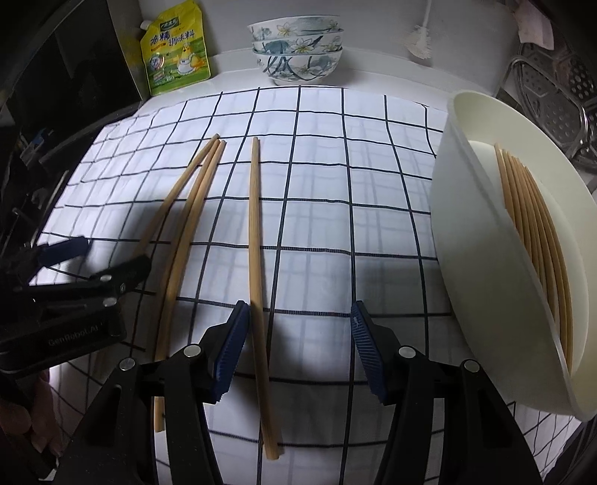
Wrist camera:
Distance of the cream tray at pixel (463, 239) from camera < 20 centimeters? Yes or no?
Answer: Yes.
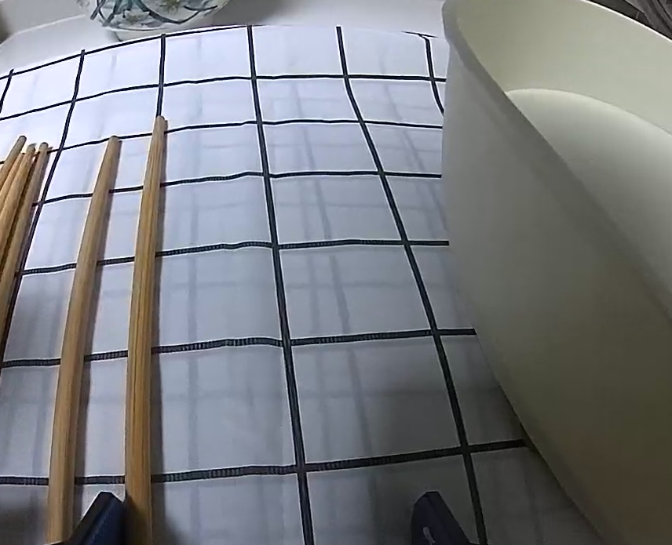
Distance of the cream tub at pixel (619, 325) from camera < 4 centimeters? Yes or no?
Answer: No.
